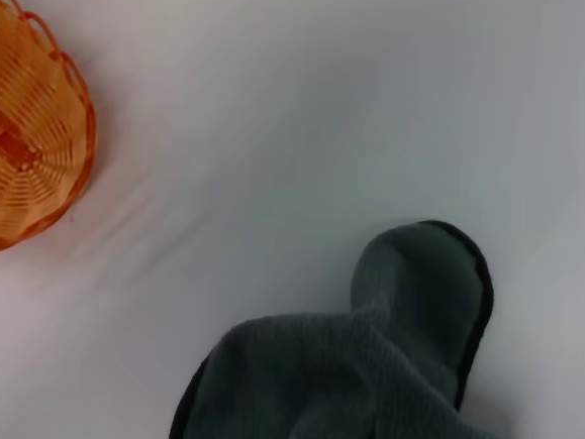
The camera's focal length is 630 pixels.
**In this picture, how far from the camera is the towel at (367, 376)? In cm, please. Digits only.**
23.6

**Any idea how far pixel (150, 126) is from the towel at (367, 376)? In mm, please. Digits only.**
183

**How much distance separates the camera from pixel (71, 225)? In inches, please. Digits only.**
13.3

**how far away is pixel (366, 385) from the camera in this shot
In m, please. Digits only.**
0.236

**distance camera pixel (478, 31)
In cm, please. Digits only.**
34.5

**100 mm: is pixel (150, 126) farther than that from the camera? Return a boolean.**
True

